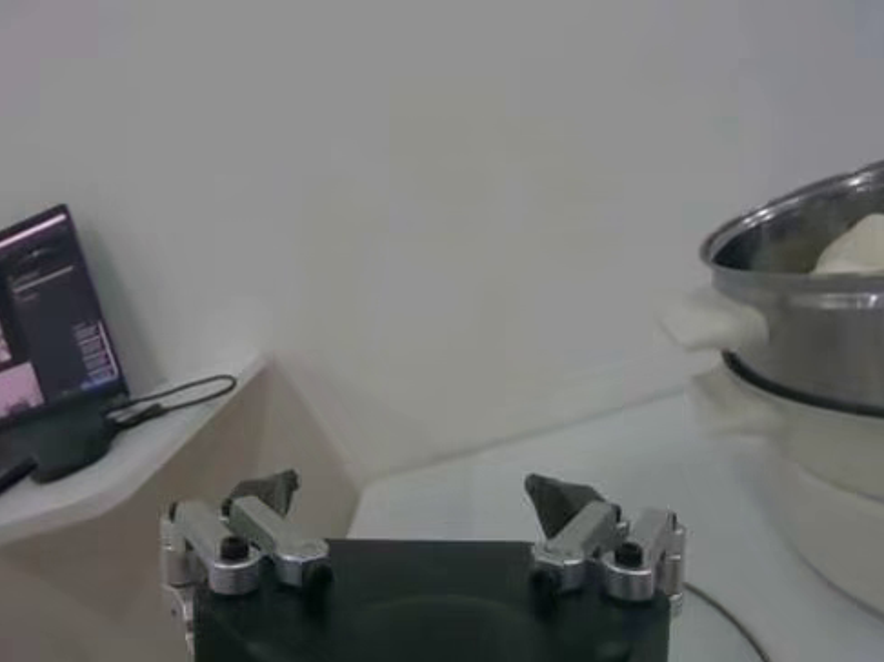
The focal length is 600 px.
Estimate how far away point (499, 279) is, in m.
0.681
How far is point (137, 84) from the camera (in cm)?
68.9
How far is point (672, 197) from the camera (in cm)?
63.3
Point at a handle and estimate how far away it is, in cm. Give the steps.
Location: (706, 320)
Edges: (659, 319), (764, 319)
Span in the image = 764 − 659 = 105 px
Physical span ≈ 6.1 cm
Distance from the camera = focal length × physical span ÷ span in the image = 600 × 6.1 ÷ 105 = 34.9 cm
